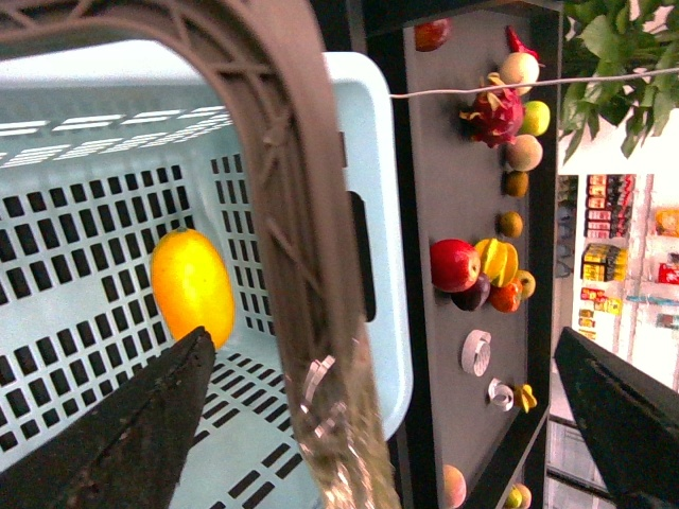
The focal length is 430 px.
I want the one farther from the camera, the spot at pixel 522,140 or the basket at 97,159. Answer in JSON.
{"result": "spot at pixel 522,140"}

I want the one farther from the camera, the mango at 192,287 or the grey-brown handle at 288,212. Answer in JSON.
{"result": "mango"}

I want the one farther from the camera, the spot at pixel 191,186 or the spot at pixel 634,375. Answer in JSON.
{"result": "spot at pixel 191,186"}

I want the one farther from the camera, the spot at pixel 315,239 or the spot at pixel 53,364. Answer in JSON.
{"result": "spot at pixel 53,364"}

I want the one farther from the camera, the spot at pixel 122,262 or the spot at pixel 52,448. Answer in JSON.
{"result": "spot at pixel 122,262"}

distance the mango at 192,287 and the grey-brown handle at 288,212
[millimetres] Roughly is fine. Answer in JSON.
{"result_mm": 279}

What's the straight distance from the spot at pixel 52,448 over to the basket at 97,159? [millimetres] Roughly is fine. Answer in JSON.
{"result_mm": 310}

